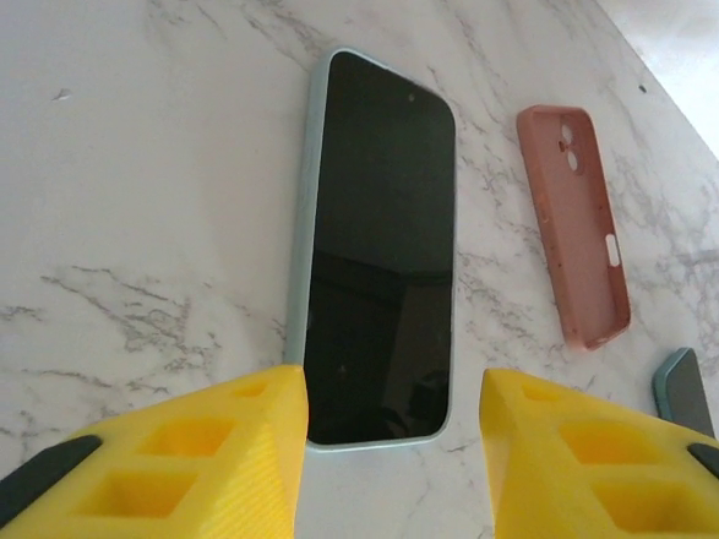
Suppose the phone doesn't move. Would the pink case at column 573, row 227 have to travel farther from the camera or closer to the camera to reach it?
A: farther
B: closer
B
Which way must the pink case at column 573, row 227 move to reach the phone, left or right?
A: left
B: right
A
